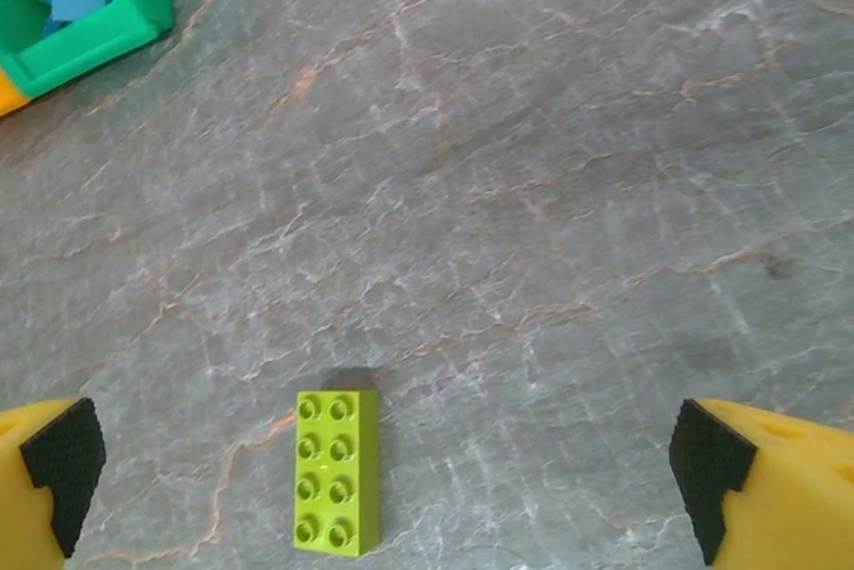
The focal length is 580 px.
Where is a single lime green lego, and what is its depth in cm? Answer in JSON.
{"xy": [336, 472], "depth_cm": 24.3}
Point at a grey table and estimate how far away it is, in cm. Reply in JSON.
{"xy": [571, 152], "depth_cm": 24.9}
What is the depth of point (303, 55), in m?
0.333
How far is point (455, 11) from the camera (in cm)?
29.3
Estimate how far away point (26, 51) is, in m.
0.381
